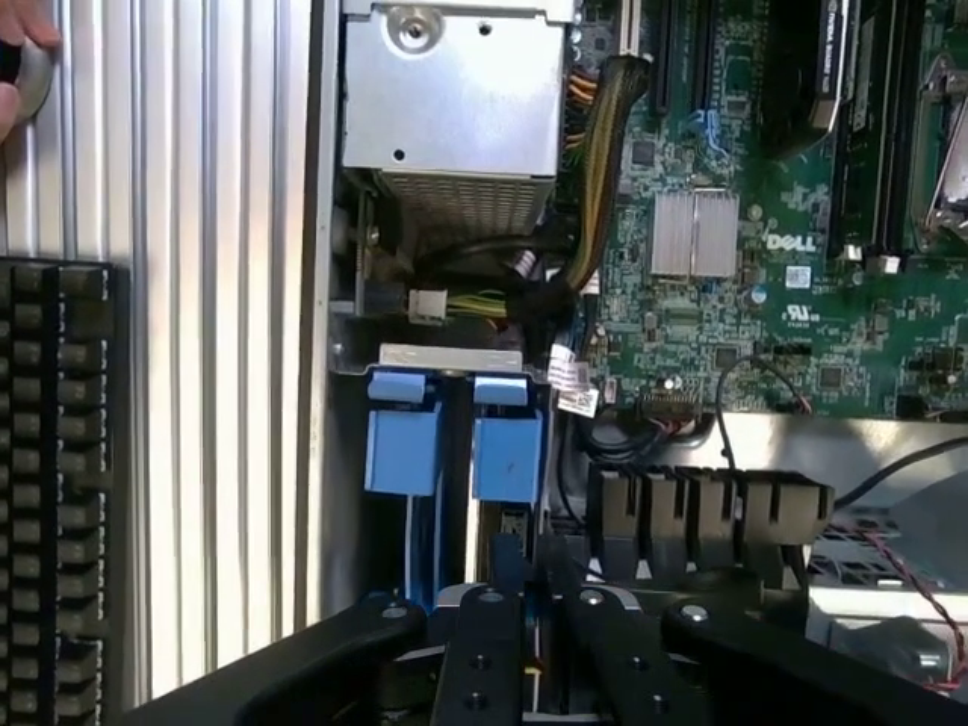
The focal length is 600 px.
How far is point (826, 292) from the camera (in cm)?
32.0
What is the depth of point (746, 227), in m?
0.32
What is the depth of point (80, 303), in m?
0.32
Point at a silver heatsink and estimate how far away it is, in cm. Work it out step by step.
Position in the image: (693, 223)
Opposite edges: (692, 276), (697, 191)
Apparent size = sqrt((697 - 692)**2 + (276 - 191)**2) = 85 px
Physical size ~ 4.5 cm
Distance from the camera = focal length * physical size / apparent size = 600 * 4.5 / 85 = 31.8 cm
